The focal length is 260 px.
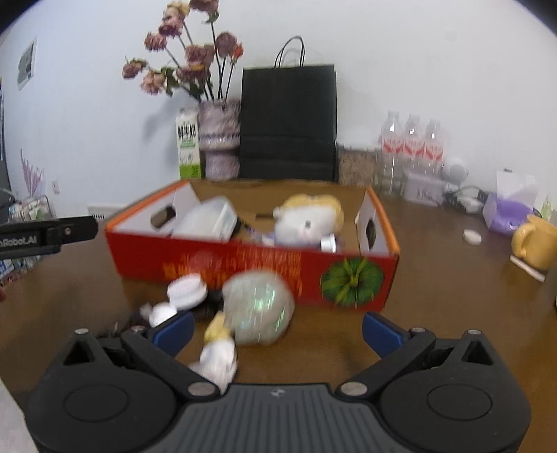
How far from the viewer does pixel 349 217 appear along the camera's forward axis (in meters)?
0.443

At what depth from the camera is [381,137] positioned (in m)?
0.655

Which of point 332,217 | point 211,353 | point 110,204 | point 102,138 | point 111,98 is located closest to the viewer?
point 211,353

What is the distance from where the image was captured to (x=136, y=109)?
0.814 metres

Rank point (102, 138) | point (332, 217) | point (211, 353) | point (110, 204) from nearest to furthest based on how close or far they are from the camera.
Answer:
1. point (211, 353)
2. point (332, 217)
3. point (102, 138)
4. point (110, 204)

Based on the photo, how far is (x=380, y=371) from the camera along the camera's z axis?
0.063 m

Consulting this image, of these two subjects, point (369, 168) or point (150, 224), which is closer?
point (150, 224)

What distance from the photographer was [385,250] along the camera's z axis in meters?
0.251

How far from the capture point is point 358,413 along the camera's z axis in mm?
46

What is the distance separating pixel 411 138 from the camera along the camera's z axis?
1.989 ft

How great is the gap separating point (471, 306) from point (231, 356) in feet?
0.924

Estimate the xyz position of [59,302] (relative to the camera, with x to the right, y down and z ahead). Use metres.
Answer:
(-0.298, 0.069, 0.252)

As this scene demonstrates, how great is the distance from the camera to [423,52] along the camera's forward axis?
1.608ft

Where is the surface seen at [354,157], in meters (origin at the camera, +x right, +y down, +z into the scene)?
(0.192, -0.242, 0.614)

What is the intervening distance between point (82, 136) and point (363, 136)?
1308 mm

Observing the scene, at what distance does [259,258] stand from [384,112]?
2.111 ft

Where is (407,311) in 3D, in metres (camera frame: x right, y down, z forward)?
(0.140, 0.065, 0.254)

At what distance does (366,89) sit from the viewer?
606 mm

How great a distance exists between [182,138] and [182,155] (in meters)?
0.056

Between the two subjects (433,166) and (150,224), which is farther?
(433,166)

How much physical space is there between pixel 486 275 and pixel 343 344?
27.6 cm

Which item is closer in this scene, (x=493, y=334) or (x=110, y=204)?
(x=493, y=334)

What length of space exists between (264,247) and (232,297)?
55 millimetres
